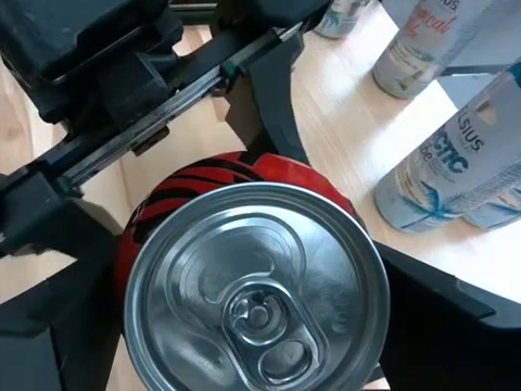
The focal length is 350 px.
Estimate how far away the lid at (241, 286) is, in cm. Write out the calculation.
Real span ≈ 5.5 cm
Edges: (128, 287), (386, 285)
Apparent span = √((386 - 128)² + (287 - 285)²) = 258 px
Depth = focal length × real span / apparent span = 350 × 5.5 / 258 = 7.5 cm
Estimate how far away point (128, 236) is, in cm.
8.6
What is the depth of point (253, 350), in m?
0.073
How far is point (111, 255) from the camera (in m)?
0.089
